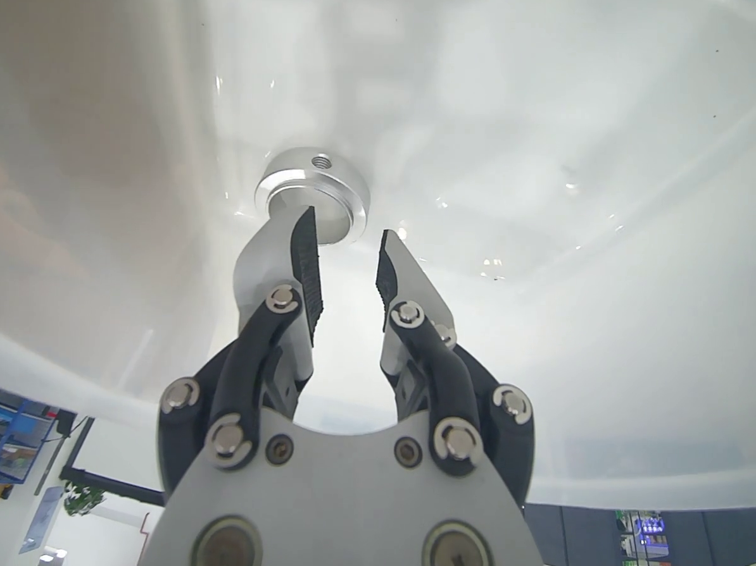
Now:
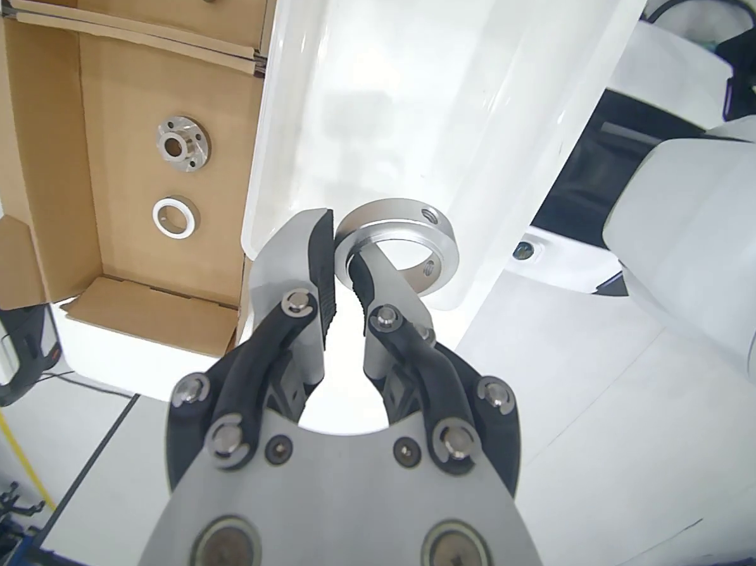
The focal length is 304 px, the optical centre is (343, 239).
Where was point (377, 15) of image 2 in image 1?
out of view
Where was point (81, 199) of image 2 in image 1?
out of view
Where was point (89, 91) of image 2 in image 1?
out of view
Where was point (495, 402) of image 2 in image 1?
on the gripper
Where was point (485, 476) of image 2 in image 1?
on the gripper
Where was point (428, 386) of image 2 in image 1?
on the gripper
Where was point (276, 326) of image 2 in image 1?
on the gripper
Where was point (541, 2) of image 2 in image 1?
out of view
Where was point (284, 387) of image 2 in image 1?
on the gripper
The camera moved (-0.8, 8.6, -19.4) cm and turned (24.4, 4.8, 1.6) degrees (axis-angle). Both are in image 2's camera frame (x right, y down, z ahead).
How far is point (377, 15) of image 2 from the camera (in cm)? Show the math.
Match in image 1: out of view, so can't triangulate
Depth ≈ 25.4 cm
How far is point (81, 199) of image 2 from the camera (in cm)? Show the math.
Match in image 1: out of view, so can't triangulate
Depth ≈ 33.9 cm
